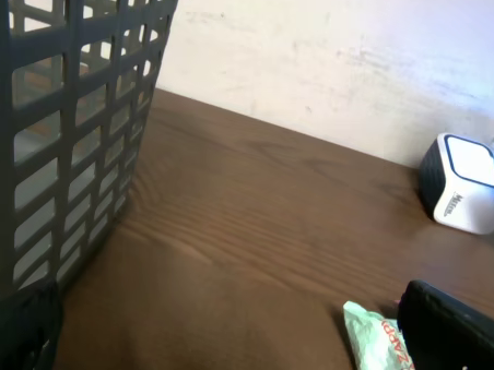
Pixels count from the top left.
**Along the approach direction, how far must the gripper still advance to reach the grey basket at (19, 57)?**
around 43 millimeters

**Check: the grey basket at (19, 57) lies to the left of the end effector? Answer yes or no.**
yes

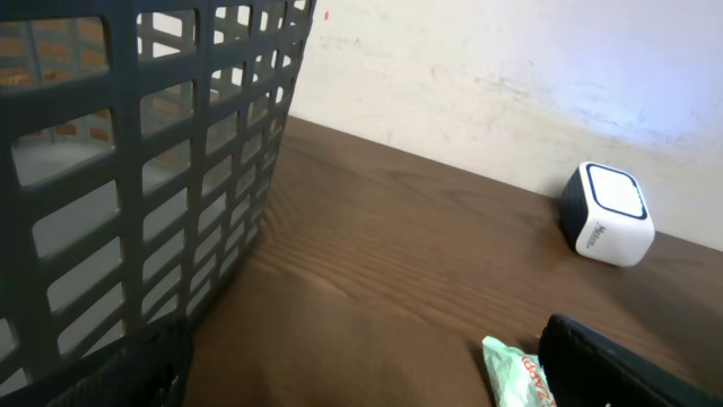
**Along the approach direction, how far must the gripper still advance to reach the teal packet at (517, 379)?**
around 109 millimeters

**Check: the teal packet at (517, 379) lies to the left of the end effector? Answer yes or no.**
no

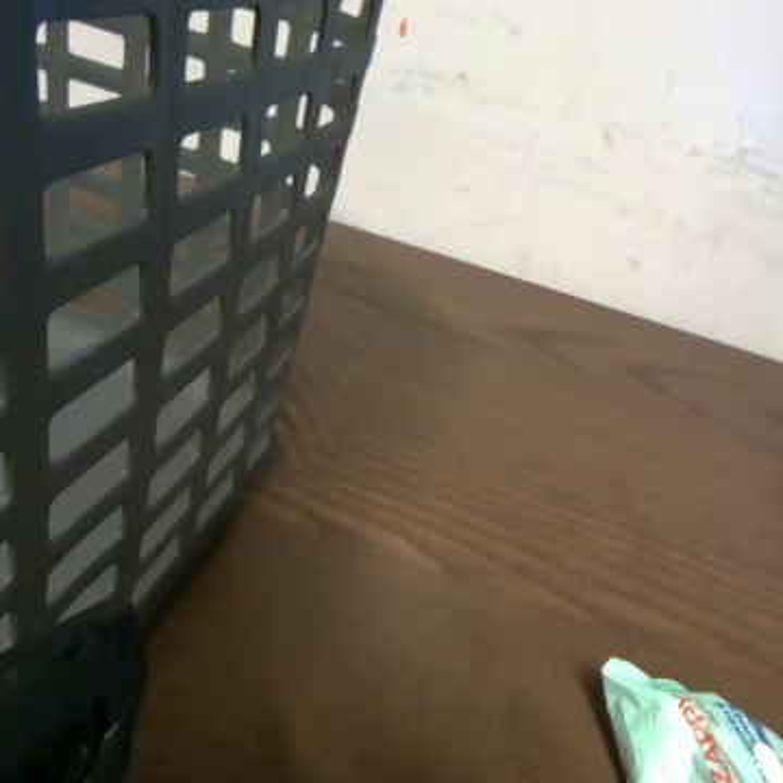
**Along the approach direction, how far must the gripper still advance to reach the teal packet at (690, 740)?**
around 91 millimeters

**Check: the grey basket at (57, 162) lies to the left of the end effector? Answer yes or no.**
yes

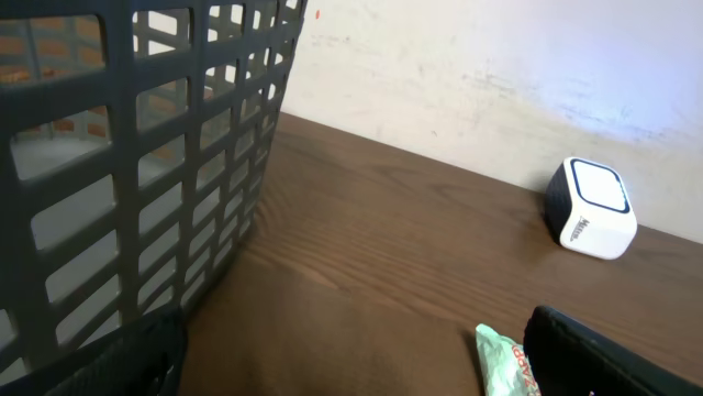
**Along the approach direction, how far must the gripper still advance to reach the grey basket at (143, 80)?**
around 44 millimeters

**Check: the grey basket at (143, 80) lies to the left of the end effector? Answer yes or no.**
yes

